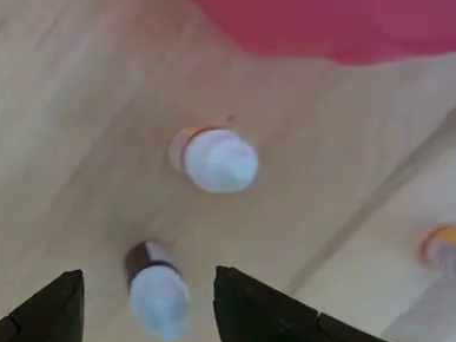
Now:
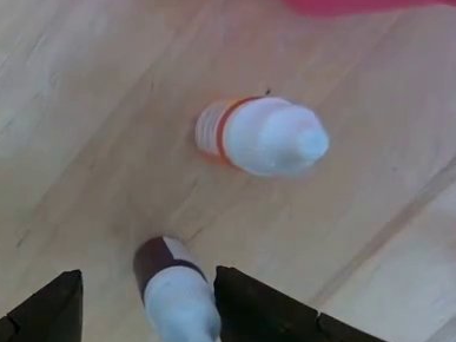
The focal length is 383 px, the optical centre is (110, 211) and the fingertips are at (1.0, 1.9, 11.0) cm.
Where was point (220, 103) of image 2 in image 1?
[187, 130]
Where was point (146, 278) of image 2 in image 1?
[130, 276]
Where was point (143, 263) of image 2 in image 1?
[129, 264]
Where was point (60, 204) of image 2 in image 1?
[59, 215]
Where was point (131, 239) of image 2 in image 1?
[121, 244]
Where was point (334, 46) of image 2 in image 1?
[284, 81]
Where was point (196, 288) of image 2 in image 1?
[174, 284]
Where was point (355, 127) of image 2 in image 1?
[303, 149]
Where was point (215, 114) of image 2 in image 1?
[180, 141]
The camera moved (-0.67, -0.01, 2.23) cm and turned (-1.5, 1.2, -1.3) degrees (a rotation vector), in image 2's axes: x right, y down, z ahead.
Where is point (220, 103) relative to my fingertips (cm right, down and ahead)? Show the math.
In image 1: (187, 130)
Lens distortion: small
With the camera's turn undone = (187, 130) rotated by (1.5, -1.2, 1.3) degrees = (181, 121)
Shift in x = 181 - 220 = -39 px
Pixels from centre = 181 - 110 = 71 px
Depth = (focal length * move right - pixels from centre * move ahead) / shift = (383 * (-0.67) - 71 * 2.23) / (-39) = (-256.61 - 158.33) / (-39) = -414.94 / (-39) = 10.6 cm
Right of the camera = (x - centre x) * depth / focal length = (220 - 110) * 10.6 / 383 = 3.0 cm
Down from the camera = (y - centre y) * depth / focal length = (103 - 211) * 10.6 / 383 = -3.0 cm
From the fingertips = (right, down, depth) - fingertips = (3.0, -3.0, 10.6) - (1.0, 1.9, 11.0) = (2.0, -4.9, -0.4) cm
Would closing now pinch that exact spot? no
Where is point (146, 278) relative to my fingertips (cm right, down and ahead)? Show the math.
In image 1: (130, 276)
Lens distortion: small
With the camera's turn undone = (130, 276) rotated by (1.5, -1.2, 1.3) degrees = (121, 266)
Shift in x = 121 - 146 = -25 px
Pixels from centre = 121 - 110 = 11 px
Depth = (focal length * move right - pixels from centre * move ahead) / shift = (383 * (-0.67) - 11 * 2.23) / (-25) = (-256.61 - 24.53) / (-25) = -281.14 / (-25) = 11.2 cm
Right of the camera = (x - centre x) * depth / focal length = (146 - 110) * 11.2 / 383 = 1.1 cm
Down from the camera = (y - centre y) * depth / focal length = (278 - 211) * 11.2 / 383 = 2.0 cm
From the fingertips = (right, down, depth) - fingertips = (1.1, 2.0, 11.2) - (1.0, 1.9, 11.0) = (0.1, 0.1, 0.2) cm
Would closing now pinch that exact spot? yes
